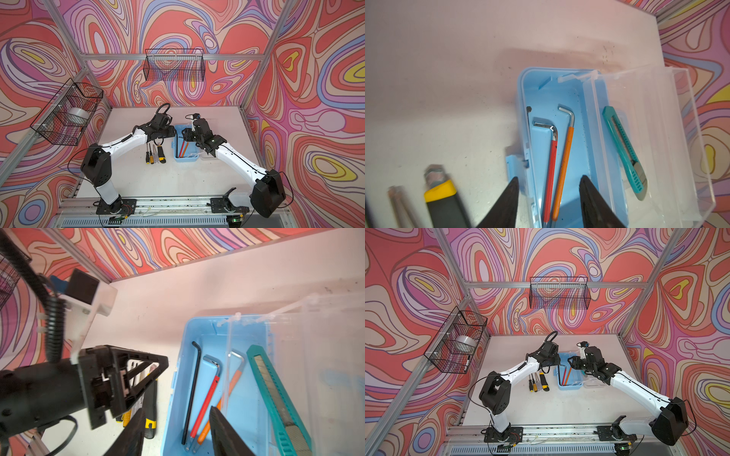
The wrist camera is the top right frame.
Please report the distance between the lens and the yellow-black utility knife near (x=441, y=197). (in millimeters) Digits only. 162
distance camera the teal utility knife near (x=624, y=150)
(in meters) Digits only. 0.205
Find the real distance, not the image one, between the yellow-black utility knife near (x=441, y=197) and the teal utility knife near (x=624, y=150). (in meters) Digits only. 0.264
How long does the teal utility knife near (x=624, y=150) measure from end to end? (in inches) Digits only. 6.1
